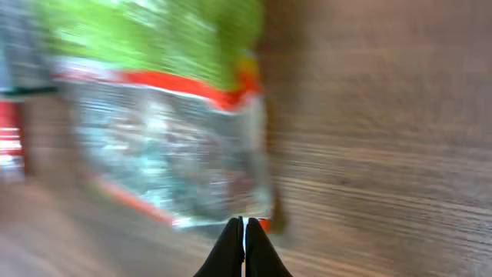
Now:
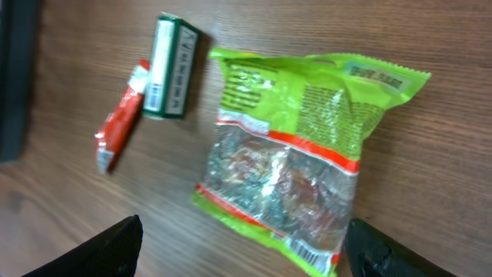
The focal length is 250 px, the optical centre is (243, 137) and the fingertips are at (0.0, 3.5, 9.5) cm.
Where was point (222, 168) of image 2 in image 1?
[103, 145]
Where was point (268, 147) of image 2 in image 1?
[134, 96]
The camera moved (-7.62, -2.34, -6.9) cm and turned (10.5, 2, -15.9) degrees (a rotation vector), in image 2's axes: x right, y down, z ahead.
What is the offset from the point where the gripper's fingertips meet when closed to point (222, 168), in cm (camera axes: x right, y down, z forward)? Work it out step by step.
Same point in image 1: (103, 145)
Lens distortion: small
Corrected for the turn = (103, 145) rotated by (-10.5, -2, 15.9) degrees = (87, 150)
Parallax in x = 87 − 222 = -135 px
Pixels from centre = 87 − 243 = -156 px
Depth = (focal length × move right − pixels from centre × move ahead) / parallax = (250 × (-7.62) − (-156) × (-6.9)) / (-135) = (-1905 − 1076.4) / (-135) = -2981.4 / (-135) = 22.1 cm
Right of the camera = (x − centre x) × depth / focal length = (222 − 243) × 22.1 / 250 = -1.9 cm
Down from the camera = (y − centre y) × depth / focal length = (168 − 137) × 22.1 / 250 = 2.7 cm
From the fingertips = (right, down, depth) − fingertips = (-1.9, 2.7, 22.1) − (0.0, 3.5, 9.5) = (-1.9, -0.8, 12.6) cm
Between the fingers? no
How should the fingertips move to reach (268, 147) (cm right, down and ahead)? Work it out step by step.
Same point in image 1: (134, 96)
Lens distortion: small
Corrected for the turn = (134, 96) rotated by (-10.5, -2, 15.9) degrees = (135, 112)
Parallax in x = 135 − 268 = -133 px
Pixels from centre = 135 − 243 = -108 px
Depth = (focal length × move right − pixels from centre × move ahead) / parallax = (250 × (-7.62) − (-108) × (-6.9)) / (-133) = (-1905 − 745.2) / (-133) = -2650.2 / (-133) = 19.9 cm
Right of the camera = (x − centre x) × depth / focal length = (268 − 243) × 19.9 / 250 = 2.0 cm
Down from the camera = (y − centre y) × depth / focal length = (147 − 137) × 19.9 / 250 = 0.8 cm
From the fingertips = (right, down, depth) − fingertips = (2.0, 0.8, 19.9) − (0.0, 3.5, 9.5) = (2.0, -2.7, 10.4) cm
Between the fingers? no
